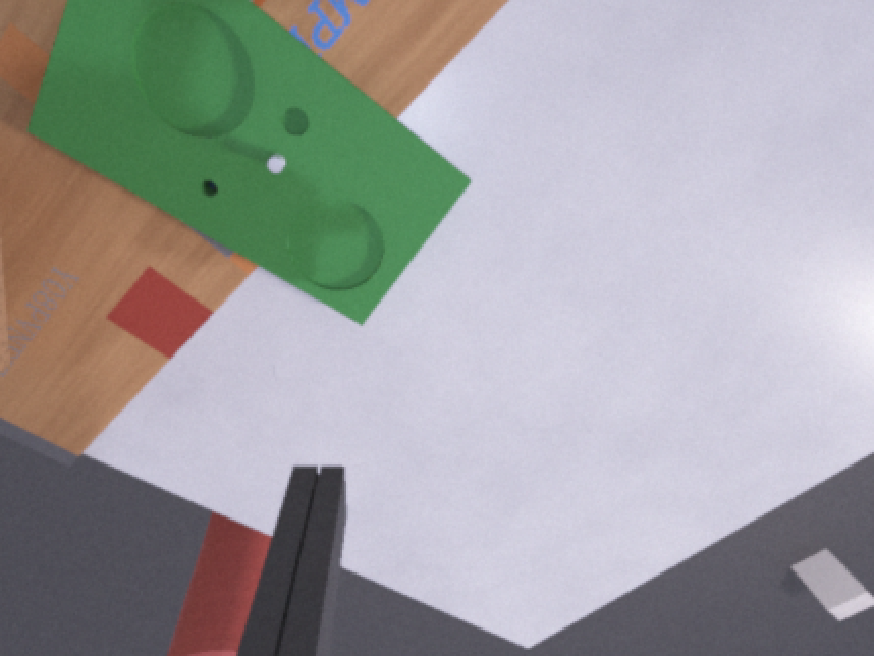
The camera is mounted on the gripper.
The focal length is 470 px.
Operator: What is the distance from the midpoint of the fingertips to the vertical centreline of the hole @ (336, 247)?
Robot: ~0.5 inches.
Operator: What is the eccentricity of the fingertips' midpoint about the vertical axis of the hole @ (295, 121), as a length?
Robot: ~2.4 inches.
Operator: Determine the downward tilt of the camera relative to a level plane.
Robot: ~59 deg.
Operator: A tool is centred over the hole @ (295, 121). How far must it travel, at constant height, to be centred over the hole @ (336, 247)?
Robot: ~1.9 inches.
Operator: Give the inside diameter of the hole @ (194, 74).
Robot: ~1.6 inches.
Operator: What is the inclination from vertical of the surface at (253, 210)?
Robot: ~90 deg.
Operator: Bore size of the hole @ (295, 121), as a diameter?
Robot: ~0.4 inches.
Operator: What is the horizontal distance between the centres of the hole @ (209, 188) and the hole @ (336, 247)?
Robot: ~2.1 inches.
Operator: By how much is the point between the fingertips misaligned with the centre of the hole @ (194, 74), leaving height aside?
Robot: ~3.4 inches.
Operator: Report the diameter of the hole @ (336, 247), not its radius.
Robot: ~1.6 inches.
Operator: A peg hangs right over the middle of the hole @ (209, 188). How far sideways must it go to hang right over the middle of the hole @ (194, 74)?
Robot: ~1.5 inches.
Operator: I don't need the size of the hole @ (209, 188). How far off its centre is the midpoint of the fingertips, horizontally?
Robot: ~2.4 inches.
